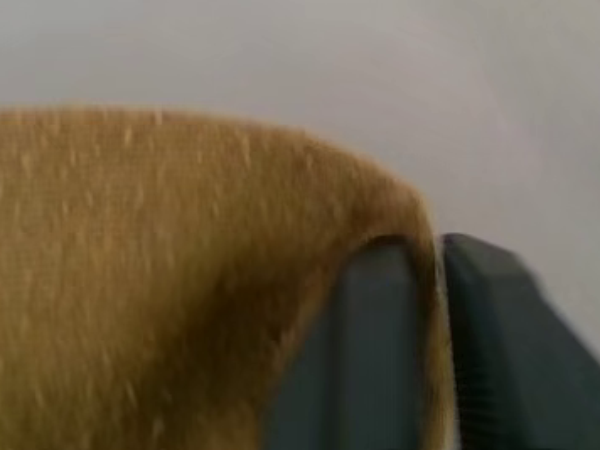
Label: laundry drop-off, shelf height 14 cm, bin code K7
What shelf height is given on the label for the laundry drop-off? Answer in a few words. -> 14 cm
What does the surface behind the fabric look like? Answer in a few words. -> Plain, pale grey surface
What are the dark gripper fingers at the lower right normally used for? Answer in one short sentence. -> They are used to grasp and hold objects.
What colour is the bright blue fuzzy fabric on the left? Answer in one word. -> Brown
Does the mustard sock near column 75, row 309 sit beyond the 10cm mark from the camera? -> No
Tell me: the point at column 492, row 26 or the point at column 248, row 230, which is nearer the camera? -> point at column 248, row 230
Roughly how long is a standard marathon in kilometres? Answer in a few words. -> About 42 kilometres
